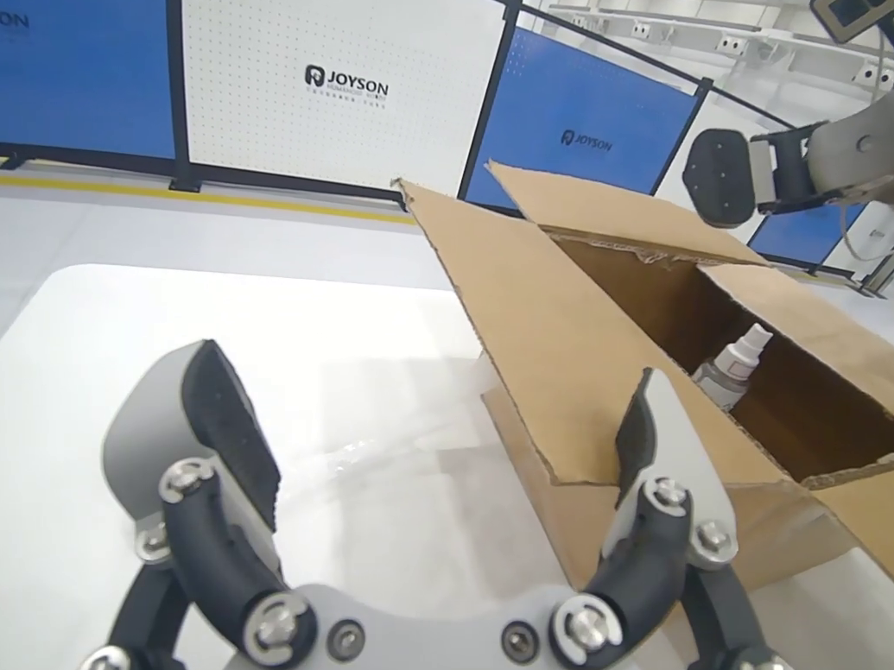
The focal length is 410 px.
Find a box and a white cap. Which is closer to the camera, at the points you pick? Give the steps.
Box: pixel (617, 282), depth ≈ 37.8 cm
White cap: pixel (739, 358), depth ≈ 32.0 cm
Compare the depths: 32.0 < 37.8
Closer to the camera: white cap
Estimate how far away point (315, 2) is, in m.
1.719
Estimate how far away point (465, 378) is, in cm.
40.9
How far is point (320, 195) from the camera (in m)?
2.346
